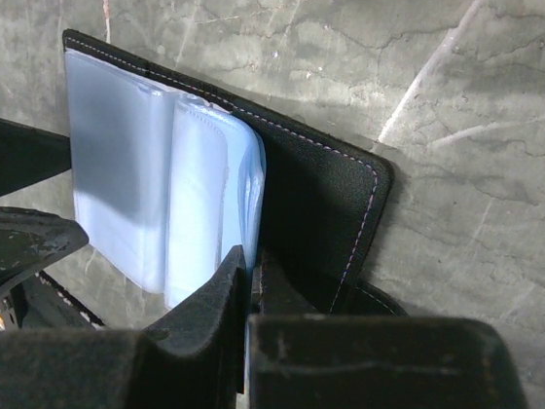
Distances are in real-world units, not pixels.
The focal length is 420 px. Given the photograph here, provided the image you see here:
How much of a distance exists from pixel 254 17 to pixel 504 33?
7.0 cm

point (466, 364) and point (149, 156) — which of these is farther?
point (149, 156)

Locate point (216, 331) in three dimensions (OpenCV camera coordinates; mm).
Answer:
(-10, 23, 75)

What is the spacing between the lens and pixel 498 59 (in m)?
0.09

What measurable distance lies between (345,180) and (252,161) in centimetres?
3.0

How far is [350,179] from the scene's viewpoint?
0.398ft

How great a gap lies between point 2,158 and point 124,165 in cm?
6.1

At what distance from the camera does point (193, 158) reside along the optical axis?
154 mm

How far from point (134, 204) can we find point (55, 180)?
94 mm

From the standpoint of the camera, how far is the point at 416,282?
4.87 inches

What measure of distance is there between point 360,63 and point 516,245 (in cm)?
6.1

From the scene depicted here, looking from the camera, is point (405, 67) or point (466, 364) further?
point (405, 67)

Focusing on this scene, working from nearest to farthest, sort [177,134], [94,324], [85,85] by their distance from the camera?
[177,134] → [85,85] → [94,324]

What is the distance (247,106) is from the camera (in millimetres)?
138

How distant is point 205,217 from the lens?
0.16m

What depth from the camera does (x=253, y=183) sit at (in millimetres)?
133

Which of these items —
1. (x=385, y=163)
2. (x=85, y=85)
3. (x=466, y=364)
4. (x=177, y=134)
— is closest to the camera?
(x=466, y=364)

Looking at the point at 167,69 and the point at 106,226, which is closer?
the point at 167,69

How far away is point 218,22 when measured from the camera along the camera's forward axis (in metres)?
0.14

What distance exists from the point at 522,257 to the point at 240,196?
8.2cm

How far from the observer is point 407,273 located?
0.12 meters

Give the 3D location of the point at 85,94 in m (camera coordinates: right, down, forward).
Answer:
(-0.081, -0.047, 0.182)

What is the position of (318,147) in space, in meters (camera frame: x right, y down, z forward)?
(0.014, -0.017, 0.124)
